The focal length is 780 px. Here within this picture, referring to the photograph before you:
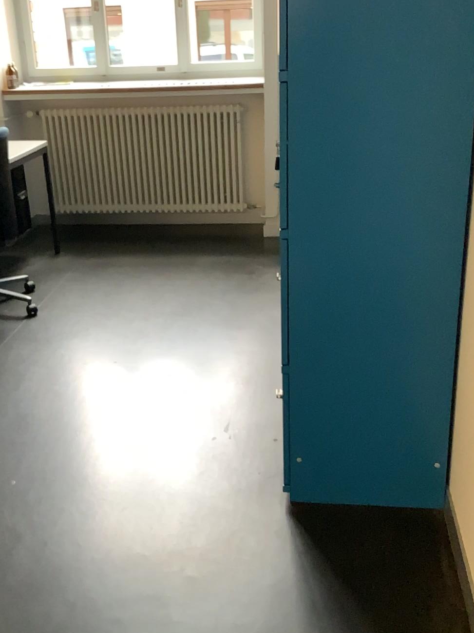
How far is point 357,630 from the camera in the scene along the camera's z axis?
6.53ft

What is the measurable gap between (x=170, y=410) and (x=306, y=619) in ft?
4.02

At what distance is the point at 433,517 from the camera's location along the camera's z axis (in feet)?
7.95

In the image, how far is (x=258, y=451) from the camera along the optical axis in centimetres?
282

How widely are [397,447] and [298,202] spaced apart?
2.70 ft

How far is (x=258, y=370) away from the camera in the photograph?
3425 millimetres

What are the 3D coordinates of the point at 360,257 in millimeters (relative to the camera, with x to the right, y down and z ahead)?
(345, -164, 2179)

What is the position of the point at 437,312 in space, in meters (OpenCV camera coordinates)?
(0.57, -0.01, 2.22)

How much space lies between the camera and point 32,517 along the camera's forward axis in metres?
2.46

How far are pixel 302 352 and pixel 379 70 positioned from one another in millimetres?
811

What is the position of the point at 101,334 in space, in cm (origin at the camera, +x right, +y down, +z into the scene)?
(-67, 9, 382)

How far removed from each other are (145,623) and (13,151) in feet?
10.6

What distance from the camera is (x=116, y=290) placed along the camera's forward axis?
14.4 feet

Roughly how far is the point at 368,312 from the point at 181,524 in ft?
2.85

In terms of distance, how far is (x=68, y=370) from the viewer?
3454 millimetres

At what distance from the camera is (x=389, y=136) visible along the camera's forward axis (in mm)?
2042

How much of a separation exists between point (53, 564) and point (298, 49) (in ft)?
5.16

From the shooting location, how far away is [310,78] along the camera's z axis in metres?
2.00
